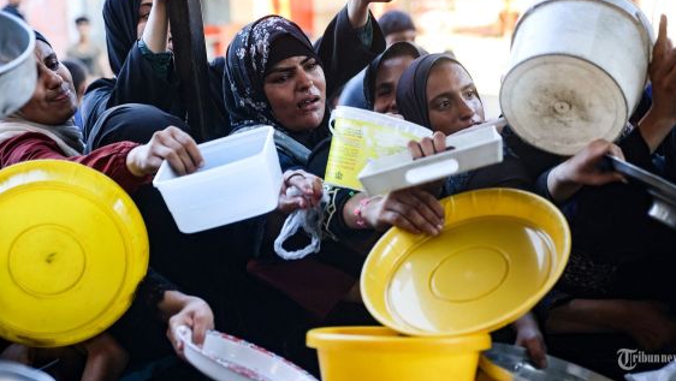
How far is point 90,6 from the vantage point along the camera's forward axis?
11322 mm

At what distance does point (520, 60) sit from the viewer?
210 cm

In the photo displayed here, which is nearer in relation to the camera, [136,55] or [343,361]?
[343,361]

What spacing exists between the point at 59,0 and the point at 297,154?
9196 millimetres

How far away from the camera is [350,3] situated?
306 cm

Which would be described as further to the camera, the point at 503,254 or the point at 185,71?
the point at 185,71

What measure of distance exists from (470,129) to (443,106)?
0.52m

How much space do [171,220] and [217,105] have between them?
2.09 ft

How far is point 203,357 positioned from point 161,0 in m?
1.18

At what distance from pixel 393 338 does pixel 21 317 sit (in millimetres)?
915

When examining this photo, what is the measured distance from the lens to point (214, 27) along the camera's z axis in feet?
38.6

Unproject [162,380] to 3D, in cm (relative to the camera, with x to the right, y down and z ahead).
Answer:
(-47, 51, 251)

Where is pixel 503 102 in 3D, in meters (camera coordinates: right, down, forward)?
(0.38, -0.20, 2.17)

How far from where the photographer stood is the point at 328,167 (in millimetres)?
2297

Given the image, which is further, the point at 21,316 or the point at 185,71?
the point at 185,71

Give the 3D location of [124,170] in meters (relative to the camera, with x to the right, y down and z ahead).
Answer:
(-0.53, -0.05, 2.31)

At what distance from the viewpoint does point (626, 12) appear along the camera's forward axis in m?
2.11

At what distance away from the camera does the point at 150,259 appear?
2529 mm

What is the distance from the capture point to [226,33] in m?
11.6

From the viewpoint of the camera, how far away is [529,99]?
2131 mm

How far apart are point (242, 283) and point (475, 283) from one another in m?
0.76
